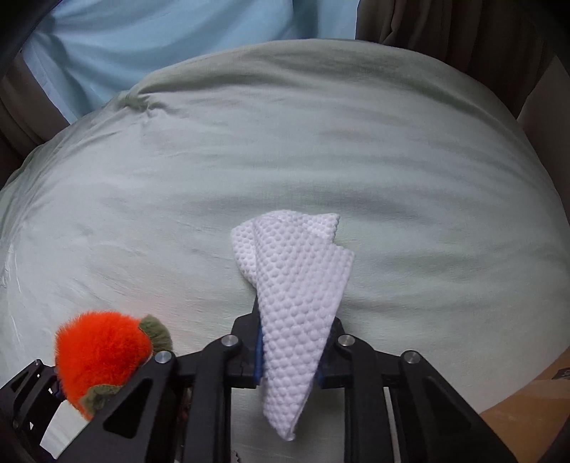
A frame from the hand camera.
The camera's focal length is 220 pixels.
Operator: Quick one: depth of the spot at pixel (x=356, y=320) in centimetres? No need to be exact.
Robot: 12
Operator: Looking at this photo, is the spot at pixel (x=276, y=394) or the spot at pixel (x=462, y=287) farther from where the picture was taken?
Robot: spot at pixel (x=462, y=287)
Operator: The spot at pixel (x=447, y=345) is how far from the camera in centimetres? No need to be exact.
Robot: 11
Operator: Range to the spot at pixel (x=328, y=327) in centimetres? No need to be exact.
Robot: 8
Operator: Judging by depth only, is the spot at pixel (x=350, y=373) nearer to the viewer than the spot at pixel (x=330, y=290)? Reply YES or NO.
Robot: YES.
